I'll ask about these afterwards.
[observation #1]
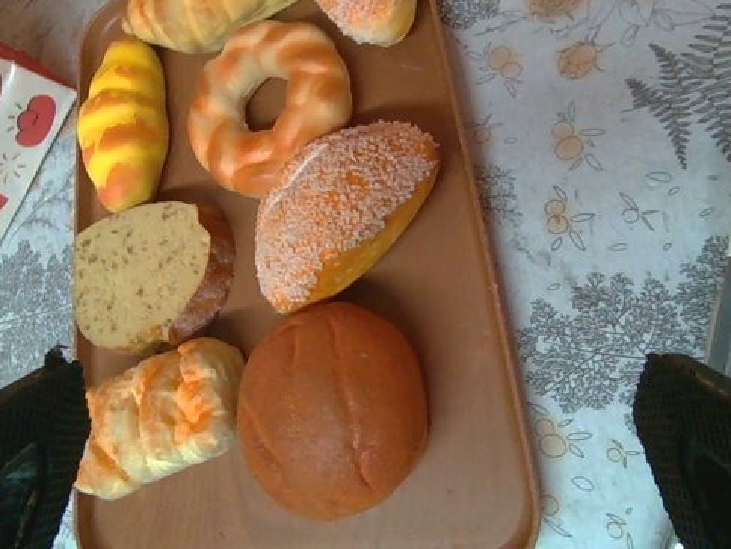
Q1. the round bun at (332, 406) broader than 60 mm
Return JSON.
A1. {"estimate": true}

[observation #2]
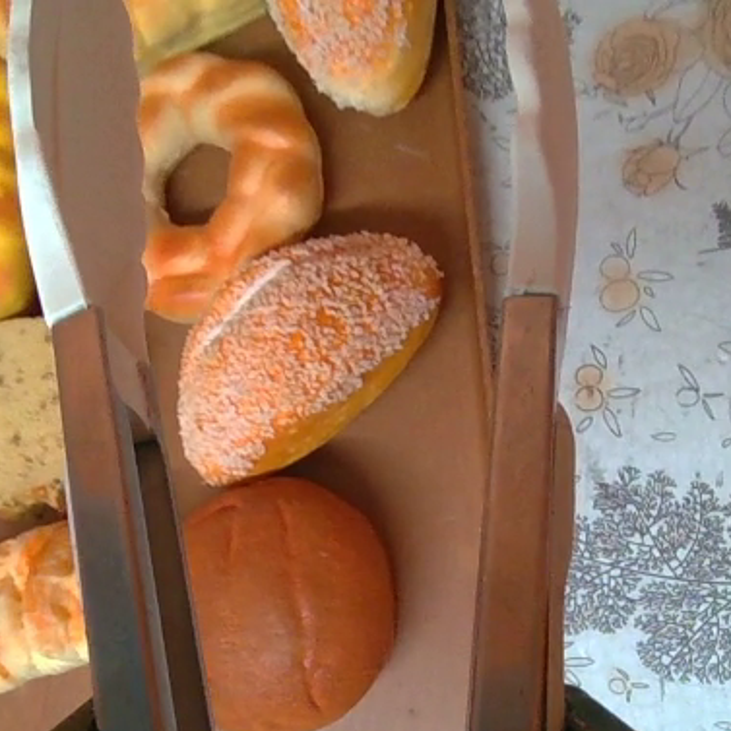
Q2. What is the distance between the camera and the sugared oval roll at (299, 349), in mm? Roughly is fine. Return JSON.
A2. {"estimate_mm": 242}

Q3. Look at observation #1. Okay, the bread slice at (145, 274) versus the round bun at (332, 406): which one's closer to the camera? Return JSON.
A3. {"estimate": "round bun"}

